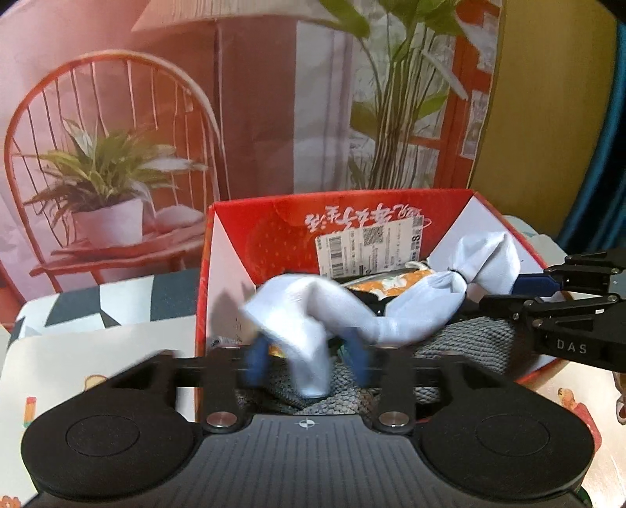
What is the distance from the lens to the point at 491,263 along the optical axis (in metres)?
0.210

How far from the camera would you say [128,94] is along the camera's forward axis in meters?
0.285

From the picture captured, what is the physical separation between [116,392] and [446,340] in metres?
0.178

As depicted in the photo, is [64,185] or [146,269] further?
[146,269]

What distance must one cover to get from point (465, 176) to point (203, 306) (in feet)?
1.852

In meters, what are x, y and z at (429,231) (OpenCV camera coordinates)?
(0.142, -0.037, 0.319)

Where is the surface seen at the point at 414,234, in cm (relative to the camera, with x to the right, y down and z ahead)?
(12.2, -3.3, 31.7)

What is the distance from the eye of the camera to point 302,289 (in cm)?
13.5

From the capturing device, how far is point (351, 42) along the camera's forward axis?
1.042 ft

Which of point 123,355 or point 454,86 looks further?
point 454,86

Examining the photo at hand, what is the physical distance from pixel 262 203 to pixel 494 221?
241 mm

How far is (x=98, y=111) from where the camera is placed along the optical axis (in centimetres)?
28.2

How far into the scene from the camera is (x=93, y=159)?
0.324 m

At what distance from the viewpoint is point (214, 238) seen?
0.230 m

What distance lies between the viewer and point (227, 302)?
22.0 cm

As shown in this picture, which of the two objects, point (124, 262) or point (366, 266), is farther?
point (124, 262)

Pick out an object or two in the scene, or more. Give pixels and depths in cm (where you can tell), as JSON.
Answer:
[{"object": "long white cloth", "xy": [352, 309]}, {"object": "open red box", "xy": [274, 219], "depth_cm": 27.4}, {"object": "patterned tablecloth", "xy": [78, 352], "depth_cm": 25.8}]

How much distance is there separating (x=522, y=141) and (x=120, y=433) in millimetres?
680
